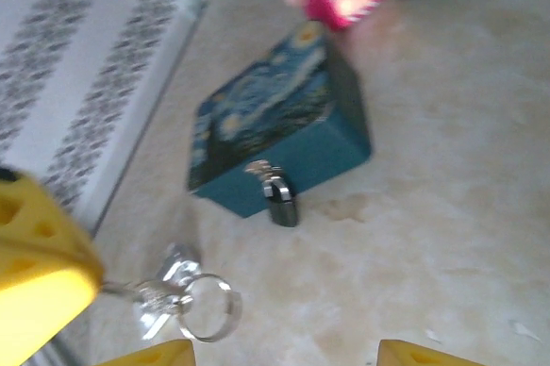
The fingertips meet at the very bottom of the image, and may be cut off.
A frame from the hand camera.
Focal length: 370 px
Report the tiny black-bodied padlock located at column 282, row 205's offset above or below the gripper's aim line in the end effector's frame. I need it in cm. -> 7 cm down
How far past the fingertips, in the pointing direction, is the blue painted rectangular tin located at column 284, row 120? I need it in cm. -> ~25 cm
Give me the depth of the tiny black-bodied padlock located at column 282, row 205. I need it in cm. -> ~34 cm
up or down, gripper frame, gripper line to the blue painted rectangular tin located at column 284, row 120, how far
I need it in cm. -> 1 cm up
